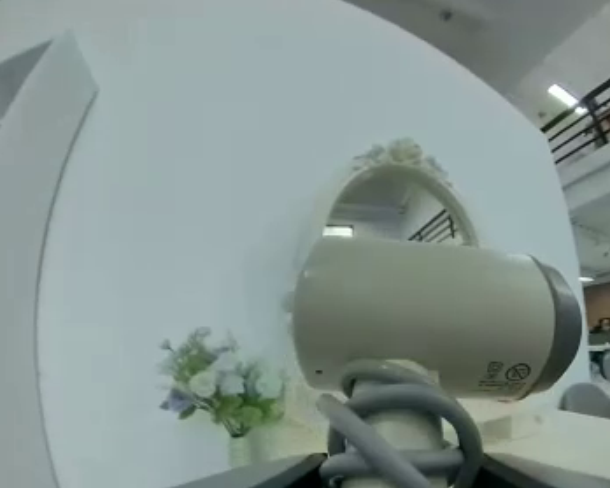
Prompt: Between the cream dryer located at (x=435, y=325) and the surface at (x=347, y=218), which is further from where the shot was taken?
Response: The surface at (x=347, y=218) is further.

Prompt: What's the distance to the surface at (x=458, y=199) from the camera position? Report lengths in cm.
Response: The camera is 71.5 centimeters from the surface at (x=458, y=199).

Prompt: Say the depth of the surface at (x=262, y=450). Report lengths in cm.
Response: It's 44.4 centimeters away.

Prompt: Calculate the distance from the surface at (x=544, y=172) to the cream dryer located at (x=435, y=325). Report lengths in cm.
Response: 136.8 centimeters or so.

